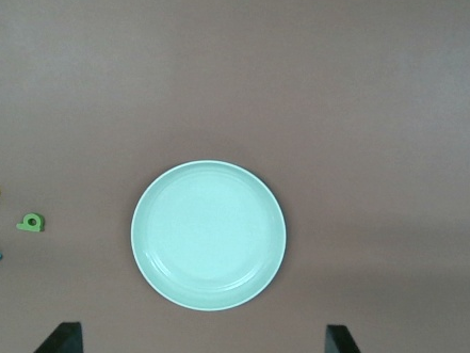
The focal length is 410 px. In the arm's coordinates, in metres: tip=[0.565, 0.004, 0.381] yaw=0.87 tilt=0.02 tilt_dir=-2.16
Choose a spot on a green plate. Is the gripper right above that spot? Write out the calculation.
Green plate: pixel (208, 236)
Where the gripper would land: (230, 195)
Error right in the picture ~ -0.030 m
Error up in the picture ~ -0.056 m
Picture right, in the arm's axes = (cos(yaw), sin(yaw)) = (cos(0.87), sin(0.87)) = (0.645, 0.764)
Picture up, in the arm's axes = (-sin(yaw), cos(yaw)) = (-0.764, 0.645)
Move = error right * picture right + error up * picture up = -0.030 * (0.645, 0.764) + (-0.056) * (-0.764, 0.645) = (0.023, -0.059) m
New position = tip + move = (0.565, 0.004) + (0.023, -0.059) = (0.588, -0.055) m
Distance to move = sqrt(0.023**2 + (-0.059)**2) = 0.063 m
Lined up (within 0.02 m)? 0.063 >= 0.02, so no
